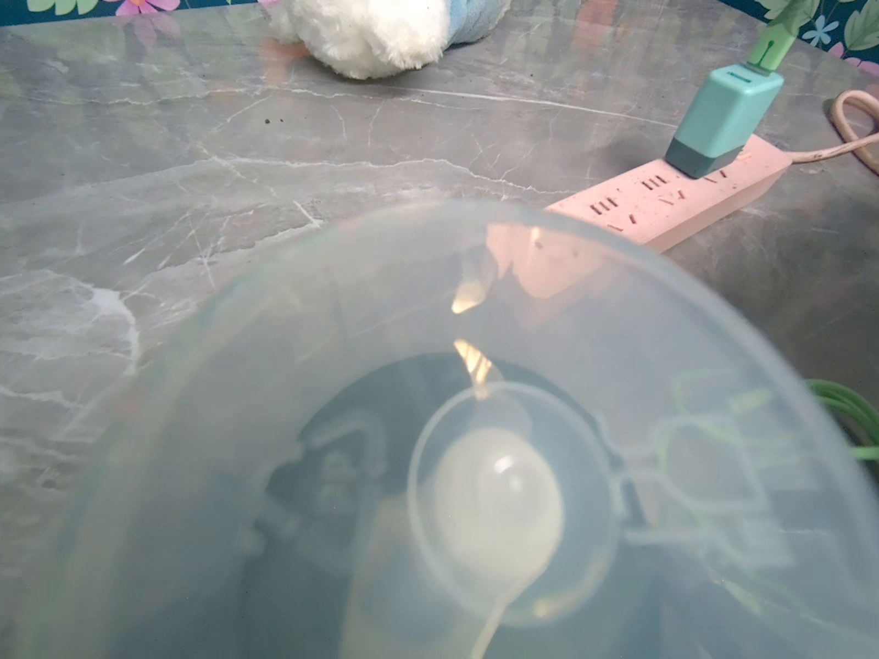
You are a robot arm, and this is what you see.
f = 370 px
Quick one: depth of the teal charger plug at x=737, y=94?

Around 18.9 centimeters.

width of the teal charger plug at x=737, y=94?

3.7 centimeters

